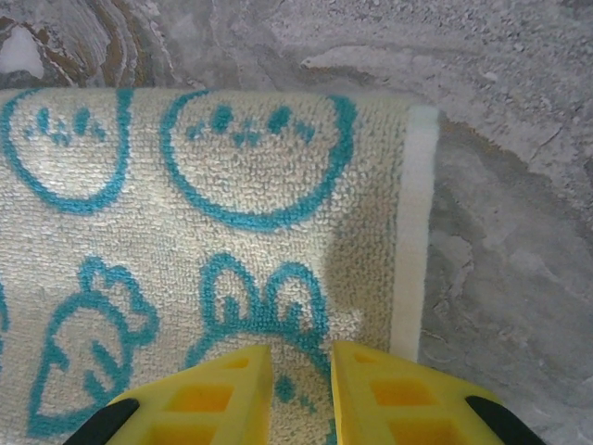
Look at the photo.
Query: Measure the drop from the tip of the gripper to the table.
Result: roughly 2.0 centimeters
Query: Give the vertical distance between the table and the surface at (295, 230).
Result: roughly 1.8 centimeters
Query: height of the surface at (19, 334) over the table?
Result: roughly 1.7 centimeters
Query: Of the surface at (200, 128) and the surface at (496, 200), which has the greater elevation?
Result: the surface at (200, 128)
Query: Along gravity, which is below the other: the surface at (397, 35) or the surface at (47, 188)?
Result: the surface at (397, 35)
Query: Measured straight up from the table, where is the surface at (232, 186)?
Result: roughly 2.0 centimeters
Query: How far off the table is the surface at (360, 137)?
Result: roughly 1.9 centimeters
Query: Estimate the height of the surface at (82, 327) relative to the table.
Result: roughly 1.5 centimeters
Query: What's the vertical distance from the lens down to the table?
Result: roughly 10.8 centimeters
